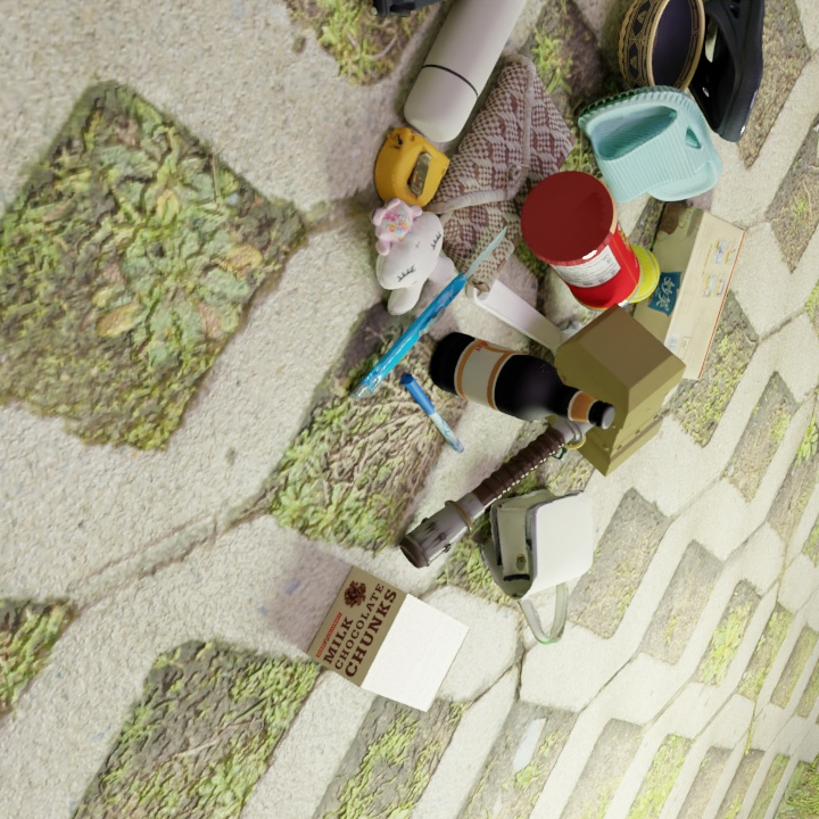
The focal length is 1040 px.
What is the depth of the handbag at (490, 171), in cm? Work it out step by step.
Opposite edges: (542, 83), (448, 256)
Actual size across the line of sight ≈ 17.9 cm
Size in the image = sqrt((542 - 448)^2 + (256 - 83)^2) = 197 px
Depth = focal length * actual size / size in the image = 1040 * 17.9 / 197 = 94.5 cm
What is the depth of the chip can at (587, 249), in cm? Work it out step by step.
Opposite edges: (550, 175), (604, 309)
Actual size across the line of sight ≈ 14.2 cm
Size in the image = sqrt((604 - 550)^2 + (309 - 175)^2) = 144 px
Depth = focal length * actual size / size in the image = 1040 * 14.2 / 144 = 102.6 cm
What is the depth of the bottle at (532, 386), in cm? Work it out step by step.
Opposite edges: (432, 356), (615, 416)
Actual size across the line of sight ≈ 17.8 cm
Size in the image = sqrt((615 - 432)^2 + (416 - 356)^2) = 193 px
Depth = focal length * actual size / size in the image = 1040 * 17.8 / 193 = 95.9 cm
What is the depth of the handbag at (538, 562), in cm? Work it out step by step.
Opposite edges: (539, 489), (539, 642)
Actual size across the line of sight ≈ 17.7 cm
Size in the image = 642 - 489 = 153 px
Depth = focal length * actual size / size in the image = 1040 * 17.7 / 153 = 120.3 cm
